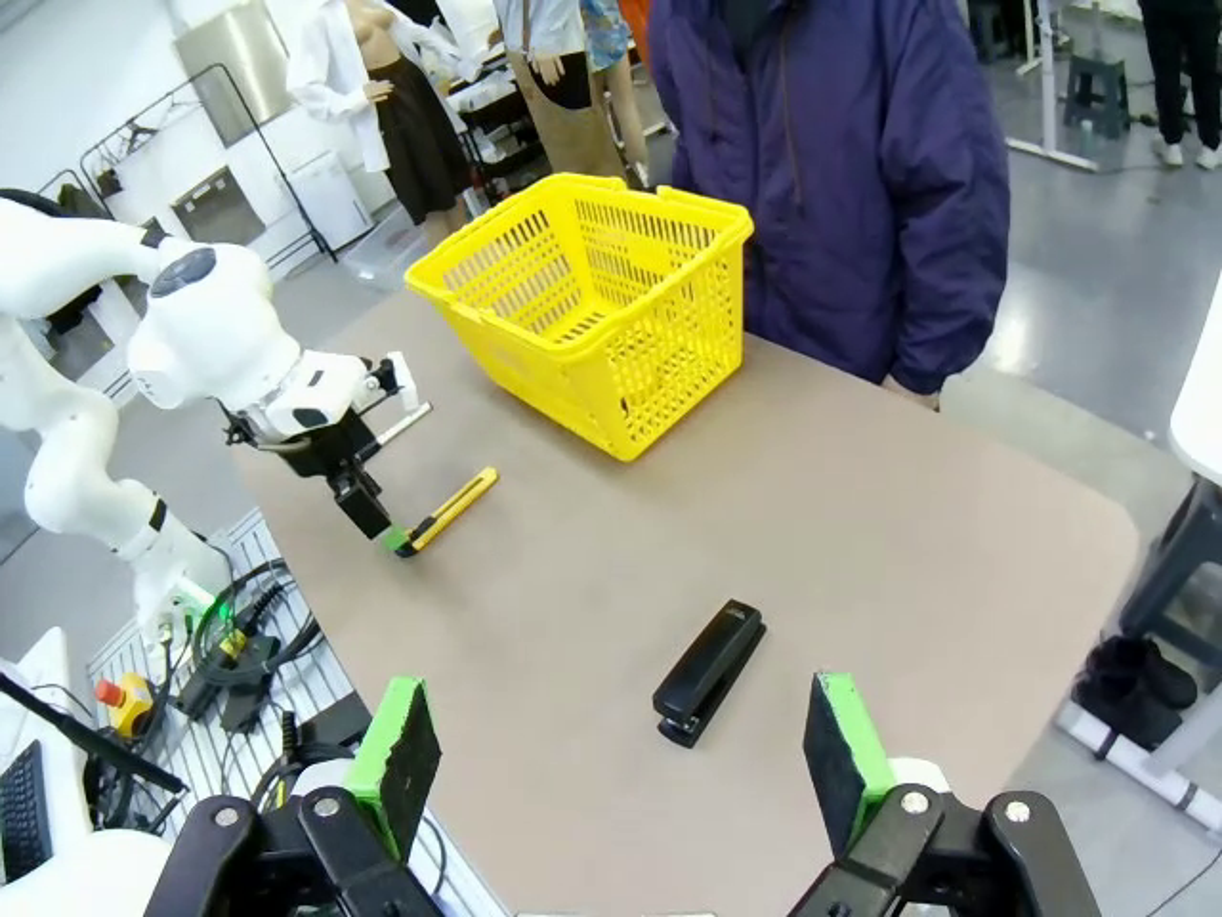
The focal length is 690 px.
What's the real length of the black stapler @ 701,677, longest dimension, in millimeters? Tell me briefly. In the real world, the longest dimension of the black stapler @ 701,677 is about 118 millimeters.
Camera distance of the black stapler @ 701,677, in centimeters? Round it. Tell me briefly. The distance between the lens and the black stapler @ 701,677 is 50 centimeters.
